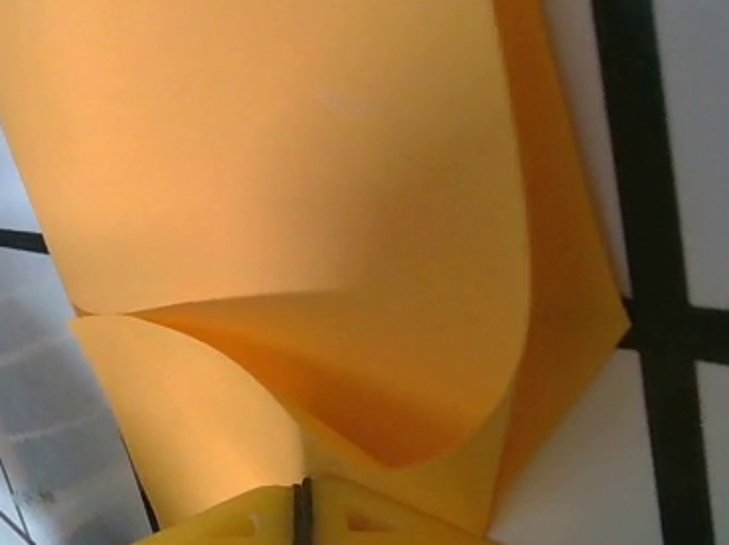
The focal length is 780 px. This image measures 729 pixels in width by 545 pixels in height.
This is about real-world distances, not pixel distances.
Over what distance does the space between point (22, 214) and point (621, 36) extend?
115 mm

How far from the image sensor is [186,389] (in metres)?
0.110

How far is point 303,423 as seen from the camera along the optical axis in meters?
0.092

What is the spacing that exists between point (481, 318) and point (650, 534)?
0.82 inches

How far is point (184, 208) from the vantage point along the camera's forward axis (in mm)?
94

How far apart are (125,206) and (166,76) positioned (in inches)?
1.02

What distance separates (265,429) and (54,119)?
0.055m

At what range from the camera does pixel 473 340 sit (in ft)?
0.222

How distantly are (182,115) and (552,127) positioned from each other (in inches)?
1.84

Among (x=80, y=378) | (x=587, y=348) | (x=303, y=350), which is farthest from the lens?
(x=80, y=378)

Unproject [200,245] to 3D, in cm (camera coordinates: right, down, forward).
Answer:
(-2.0, -0.3, 9.5)

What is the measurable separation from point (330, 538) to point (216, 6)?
53 millimetres

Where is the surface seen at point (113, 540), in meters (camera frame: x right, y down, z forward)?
(-0.054, 0.058, 0.166)

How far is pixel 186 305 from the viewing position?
102 millimetres

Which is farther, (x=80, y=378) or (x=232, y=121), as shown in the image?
(x=80, y=378)

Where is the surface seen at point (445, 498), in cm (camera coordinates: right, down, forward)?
(0.8, 2.2, 7.8)

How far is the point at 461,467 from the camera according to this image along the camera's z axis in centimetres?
7.5

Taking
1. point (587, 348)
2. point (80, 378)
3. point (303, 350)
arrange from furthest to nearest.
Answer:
point (80, 378) → point (303, 350) → point (587, 348)

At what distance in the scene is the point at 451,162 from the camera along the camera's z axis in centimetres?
6.2

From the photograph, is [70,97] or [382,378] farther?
[70,97]

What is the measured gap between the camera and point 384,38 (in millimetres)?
62

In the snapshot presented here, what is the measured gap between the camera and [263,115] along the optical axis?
3.00 inches

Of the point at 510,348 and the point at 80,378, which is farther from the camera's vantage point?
the point at 80,378
